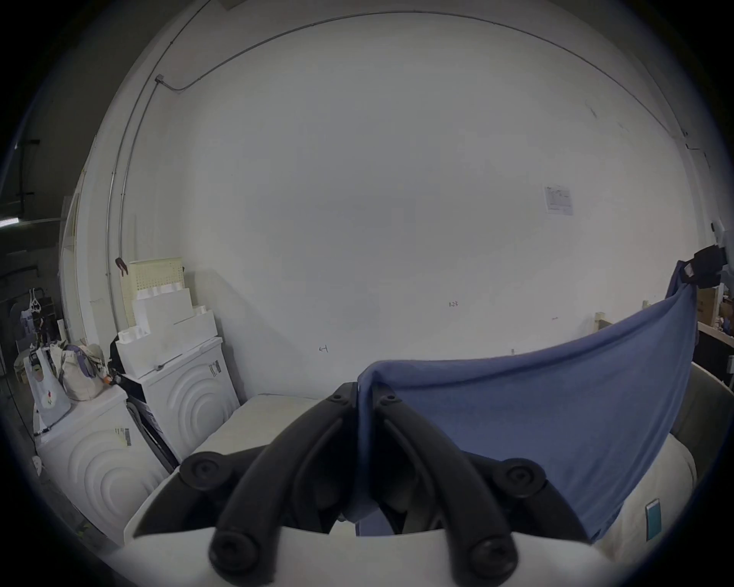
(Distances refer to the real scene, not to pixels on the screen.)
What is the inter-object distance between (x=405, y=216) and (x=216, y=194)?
115.5cm

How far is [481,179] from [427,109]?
0.46 m

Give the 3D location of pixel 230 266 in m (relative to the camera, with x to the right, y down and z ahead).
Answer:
(-0.800, -0.165, 1.104)

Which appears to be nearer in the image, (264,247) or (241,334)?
(264,247)

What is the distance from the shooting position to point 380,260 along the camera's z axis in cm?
96.9

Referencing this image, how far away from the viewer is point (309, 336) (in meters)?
1.09

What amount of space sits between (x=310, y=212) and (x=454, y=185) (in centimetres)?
68.7

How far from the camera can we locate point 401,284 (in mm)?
972

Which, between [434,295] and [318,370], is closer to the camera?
[434,295]

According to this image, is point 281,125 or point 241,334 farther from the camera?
point 241,334

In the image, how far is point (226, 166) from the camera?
100.8 centimetres

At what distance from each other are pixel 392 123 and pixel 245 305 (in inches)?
49.39

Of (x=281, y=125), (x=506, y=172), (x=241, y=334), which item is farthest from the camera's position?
(x=241, y=334)

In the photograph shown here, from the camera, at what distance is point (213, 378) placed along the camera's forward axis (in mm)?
923

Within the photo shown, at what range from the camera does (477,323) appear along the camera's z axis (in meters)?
0.95

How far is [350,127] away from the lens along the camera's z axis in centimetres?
87.7

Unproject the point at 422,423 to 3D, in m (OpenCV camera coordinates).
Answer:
(0.020, 0.048, 0.070)

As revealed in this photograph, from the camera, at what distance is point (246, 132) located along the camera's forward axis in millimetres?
953

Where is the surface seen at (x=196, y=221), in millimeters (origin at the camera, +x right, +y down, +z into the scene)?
(-1146, -492, 1105)

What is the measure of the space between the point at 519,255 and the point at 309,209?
3.416ft

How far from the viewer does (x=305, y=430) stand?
6.4 cm

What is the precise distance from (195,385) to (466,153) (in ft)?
5.69

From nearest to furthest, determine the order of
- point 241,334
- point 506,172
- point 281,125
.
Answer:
point 506,172 < point 281,125 < point 241,334
